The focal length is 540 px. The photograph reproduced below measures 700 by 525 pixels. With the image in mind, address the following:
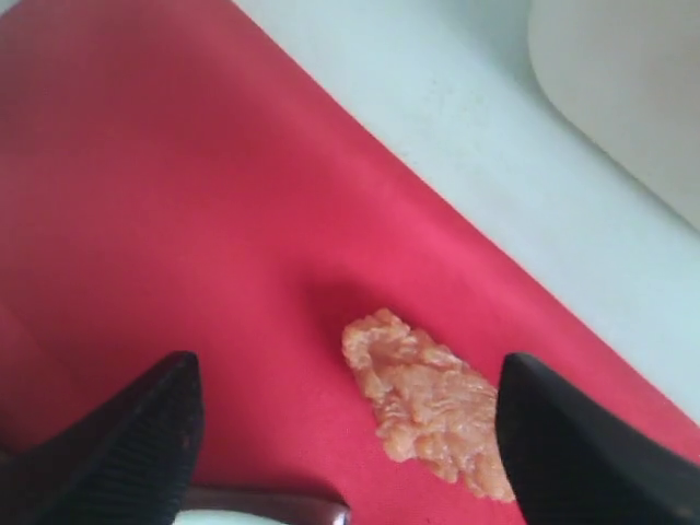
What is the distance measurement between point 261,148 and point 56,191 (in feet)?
0.258

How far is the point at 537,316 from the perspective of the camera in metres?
0.188

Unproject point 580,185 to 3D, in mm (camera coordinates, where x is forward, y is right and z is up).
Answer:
(203, 87, 21)

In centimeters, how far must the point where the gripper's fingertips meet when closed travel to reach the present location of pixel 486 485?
6.5

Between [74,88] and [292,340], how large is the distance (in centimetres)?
13.1

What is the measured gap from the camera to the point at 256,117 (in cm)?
20.8

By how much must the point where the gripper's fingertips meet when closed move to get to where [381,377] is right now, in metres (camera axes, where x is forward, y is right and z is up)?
(0.046, 0.009, -0.008)

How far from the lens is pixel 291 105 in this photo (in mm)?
210

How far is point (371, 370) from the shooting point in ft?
0.550

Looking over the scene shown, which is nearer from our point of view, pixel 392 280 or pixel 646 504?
pixel 646 504

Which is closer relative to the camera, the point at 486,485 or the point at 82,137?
the point at 486,485

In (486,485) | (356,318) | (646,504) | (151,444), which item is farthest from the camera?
(356,318)

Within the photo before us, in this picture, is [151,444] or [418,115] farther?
[418,115]

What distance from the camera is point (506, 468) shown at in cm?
11.4

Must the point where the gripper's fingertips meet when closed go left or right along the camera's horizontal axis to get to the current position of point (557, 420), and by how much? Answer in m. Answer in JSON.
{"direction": "right", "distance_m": 0.033}

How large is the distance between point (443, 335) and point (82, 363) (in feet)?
0.417

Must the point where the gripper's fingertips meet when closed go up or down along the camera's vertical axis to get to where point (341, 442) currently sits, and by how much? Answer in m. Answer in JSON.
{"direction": "down", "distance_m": 0.034}

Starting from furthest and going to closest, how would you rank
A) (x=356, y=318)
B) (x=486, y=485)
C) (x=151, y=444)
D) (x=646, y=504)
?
(x=356, y=318) > (x=486, y=485) > (x=151, y=444) > (x=646, y=504)

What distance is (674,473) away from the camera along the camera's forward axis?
73 millimetres

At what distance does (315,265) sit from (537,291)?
0.260 feet

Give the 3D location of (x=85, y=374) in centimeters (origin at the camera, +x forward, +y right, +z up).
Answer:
(19.1, -9.2, -4.7)

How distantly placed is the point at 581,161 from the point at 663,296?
5.7 centimetres

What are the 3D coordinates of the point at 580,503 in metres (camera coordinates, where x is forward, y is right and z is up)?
(0.083, 0.035, -0.040)

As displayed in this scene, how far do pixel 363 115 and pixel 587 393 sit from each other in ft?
0.421

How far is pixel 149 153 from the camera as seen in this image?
0.206 metres

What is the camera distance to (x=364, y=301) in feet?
0.625

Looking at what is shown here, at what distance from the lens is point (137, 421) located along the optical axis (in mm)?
87
